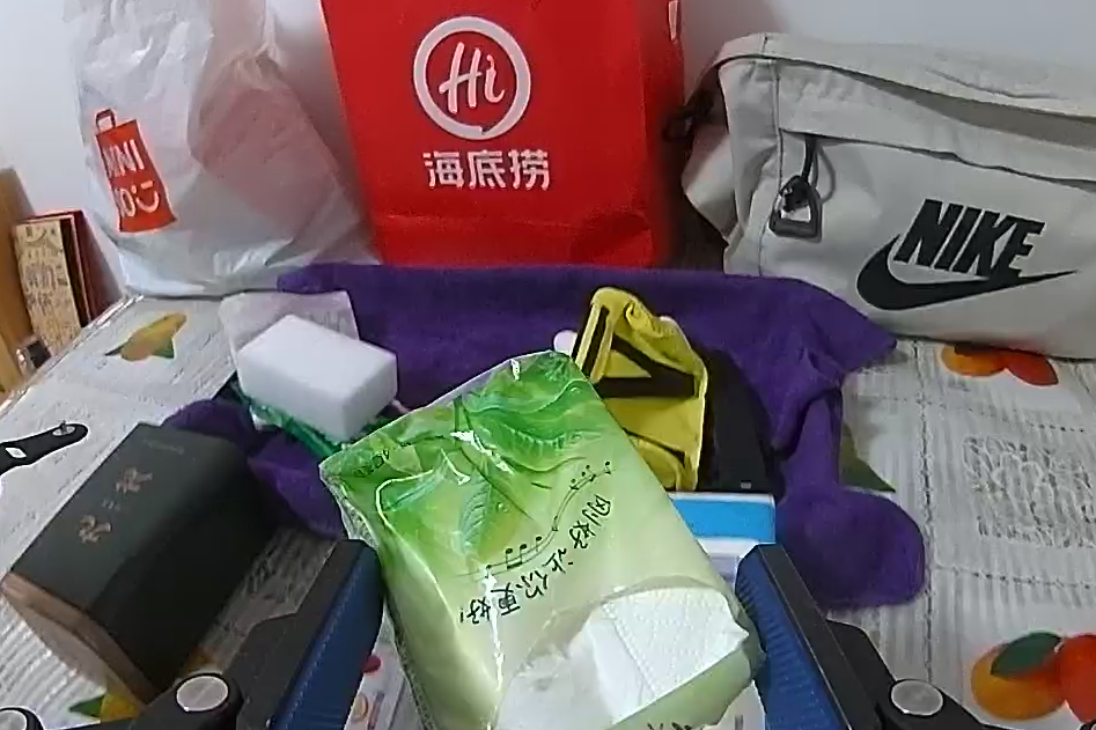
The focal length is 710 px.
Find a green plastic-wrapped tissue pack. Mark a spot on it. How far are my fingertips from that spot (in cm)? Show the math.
Where the fingertips would meet: at (566, 568), depth: about 12.9 cm
Green plastic-wrapped tissue pack: at (567, 627), depth: about 9.9 cm
Forward = object depth - fingertip depth = 9.9 - 12.9 = -3.0 cm
Right of the fingertips: about 0.0 cm
Down from the fingertips: about 0.0 cm
Total distance = sqrt(forward^2 + right^2 + down^2) = sqrt((-3.0)^2 + 0.0^2 + 0.0^2) = 3.0 cm
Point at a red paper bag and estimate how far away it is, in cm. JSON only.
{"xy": [502, 37], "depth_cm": 41.8}
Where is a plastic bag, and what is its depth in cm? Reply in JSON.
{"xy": [213, 183], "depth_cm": 46.5}
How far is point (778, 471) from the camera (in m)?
0.331
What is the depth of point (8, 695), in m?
0.249
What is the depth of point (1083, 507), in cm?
29.7
